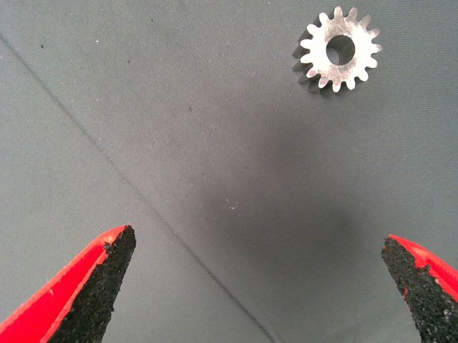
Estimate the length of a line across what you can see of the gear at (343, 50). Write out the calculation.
Physical size: about 3.8 cm
Edges: (307, 26), (367, 67)
Size in the image = sqrt((367 - 307)^2 + (67 - 26)^2) = 73 px
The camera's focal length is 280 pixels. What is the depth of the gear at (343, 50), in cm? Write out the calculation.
Distance from the camera = focal length * physical size / size in the image = 280 * 3.8 / 73 = 14.6 cm
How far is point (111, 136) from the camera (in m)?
0.18
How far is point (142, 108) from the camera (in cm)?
17.6
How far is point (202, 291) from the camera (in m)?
0.20
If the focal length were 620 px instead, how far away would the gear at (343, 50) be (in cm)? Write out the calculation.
Distance from the camera = focal length * physical size / size in the image = 620 * 3.8 / 73 = 32.3 cm
